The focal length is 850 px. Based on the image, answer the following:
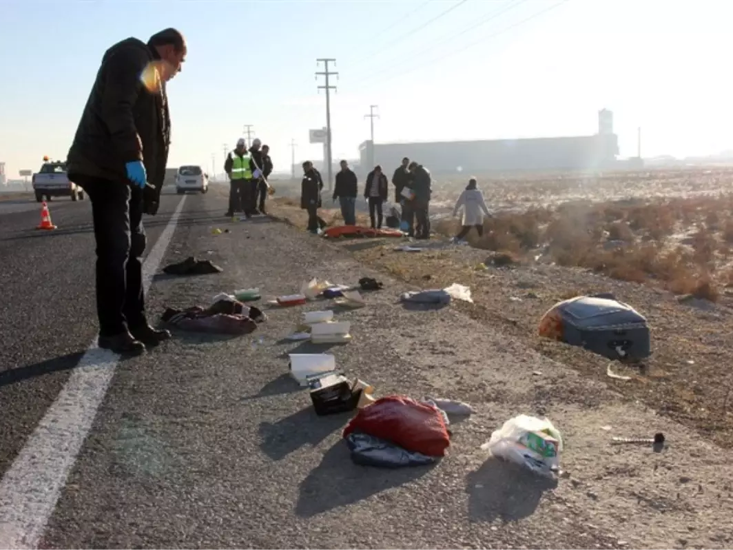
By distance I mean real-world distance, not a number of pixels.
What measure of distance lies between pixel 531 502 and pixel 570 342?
4090mm

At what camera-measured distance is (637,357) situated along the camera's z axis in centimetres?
697

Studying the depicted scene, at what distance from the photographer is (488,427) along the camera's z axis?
3770mm

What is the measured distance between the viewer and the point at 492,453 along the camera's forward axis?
338 centimetres

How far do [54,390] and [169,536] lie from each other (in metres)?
1.95

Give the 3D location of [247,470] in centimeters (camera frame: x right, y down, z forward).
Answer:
(-45, 74, 322)

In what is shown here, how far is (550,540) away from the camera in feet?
8.60

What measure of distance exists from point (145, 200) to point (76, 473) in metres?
2.74

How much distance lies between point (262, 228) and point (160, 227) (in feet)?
7.42

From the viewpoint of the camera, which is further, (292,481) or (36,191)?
(36,191)

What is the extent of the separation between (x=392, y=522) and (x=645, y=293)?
11.0 m

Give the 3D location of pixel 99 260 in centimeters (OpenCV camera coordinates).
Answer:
(-163, -9, 520)

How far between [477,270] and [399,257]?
4.26 ft

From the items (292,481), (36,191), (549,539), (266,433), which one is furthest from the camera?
(36,191)

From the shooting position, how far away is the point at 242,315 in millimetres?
6255

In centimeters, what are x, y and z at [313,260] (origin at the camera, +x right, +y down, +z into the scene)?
(-71, -20, 1147)

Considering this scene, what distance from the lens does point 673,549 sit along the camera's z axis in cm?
257

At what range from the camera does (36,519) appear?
9.00 feet

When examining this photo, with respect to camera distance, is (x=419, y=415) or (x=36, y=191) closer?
(x=419, y=415)

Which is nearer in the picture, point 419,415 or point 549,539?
point 549,539

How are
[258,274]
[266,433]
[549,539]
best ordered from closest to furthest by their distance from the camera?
1. [549,539]
2. [266,433]
3. [258,274]

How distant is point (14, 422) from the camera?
378cm

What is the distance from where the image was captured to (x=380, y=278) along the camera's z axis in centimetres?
935
